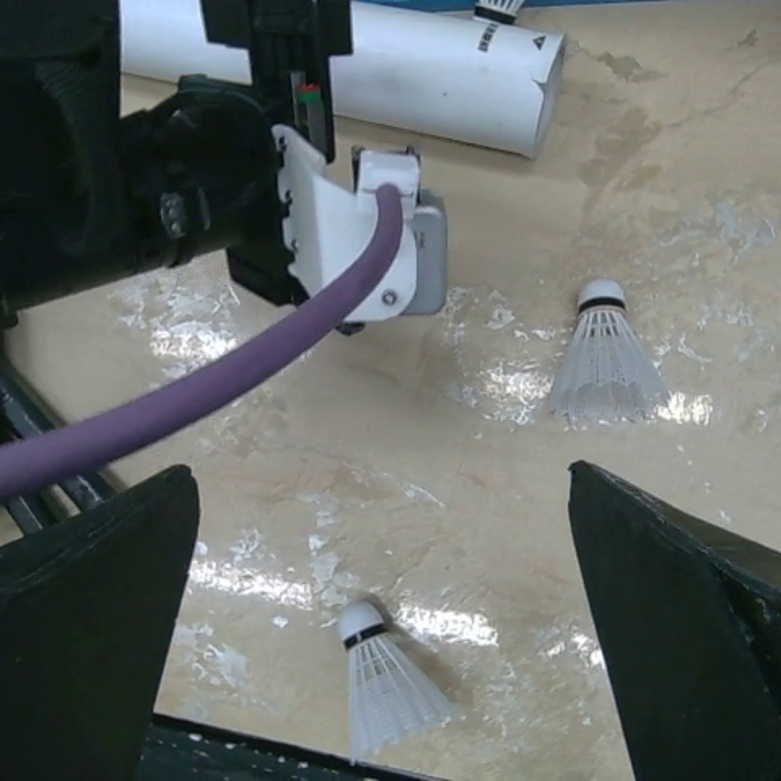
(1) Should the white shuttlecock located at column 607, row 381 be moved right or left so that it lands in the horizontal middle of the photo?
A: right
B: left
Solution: B: left
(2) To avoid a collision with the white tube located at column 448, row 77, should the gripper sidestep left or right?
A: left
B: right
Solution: A: left
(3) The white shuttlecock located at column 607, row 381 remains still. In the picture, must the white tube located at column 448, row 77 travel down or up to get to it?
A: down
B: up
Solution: A: down
